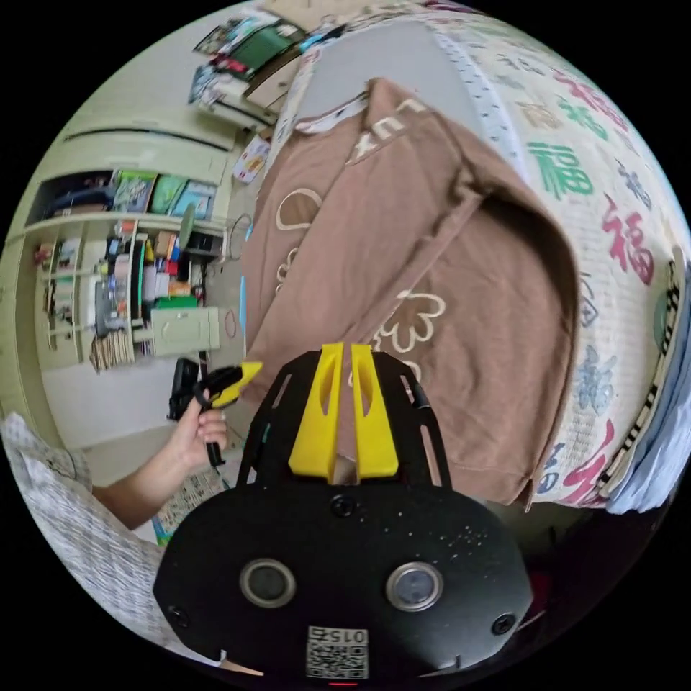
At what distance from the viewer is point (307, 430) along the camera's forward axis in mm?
70

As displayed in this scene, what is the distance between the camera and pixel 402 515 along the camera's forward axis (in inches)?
1.64

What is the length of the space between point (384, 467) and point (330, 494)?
2.0cm

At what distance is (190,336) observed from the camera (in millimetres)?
1587

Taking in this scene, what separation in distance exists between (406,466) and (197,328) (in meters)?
2.17

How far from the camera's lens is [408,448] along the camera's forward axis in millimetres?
64

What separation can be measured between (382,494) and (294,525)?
25 millimetres

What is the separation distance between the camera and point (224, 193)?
141.3 cm

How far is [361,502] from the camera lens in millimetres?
45

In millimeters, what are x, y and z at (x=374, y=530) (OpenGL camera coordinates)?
(7, -44, -39)

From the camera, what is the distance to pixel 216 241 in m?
1.49

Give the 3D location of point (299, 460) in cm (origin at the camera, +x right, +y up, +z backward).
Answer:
(-1.6, -3.6, -6.1)

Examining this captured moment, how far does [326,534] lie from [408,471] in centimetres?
3.2

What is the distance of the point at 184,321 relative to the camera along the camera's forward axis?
1.50 m

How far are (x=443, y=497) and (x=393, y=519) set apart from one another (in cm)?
1.6

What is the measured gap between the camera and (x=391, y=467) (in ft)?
0.19

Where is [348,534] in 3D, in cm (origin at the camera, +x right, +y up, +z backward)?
(0.0, -4.5, -3.8)
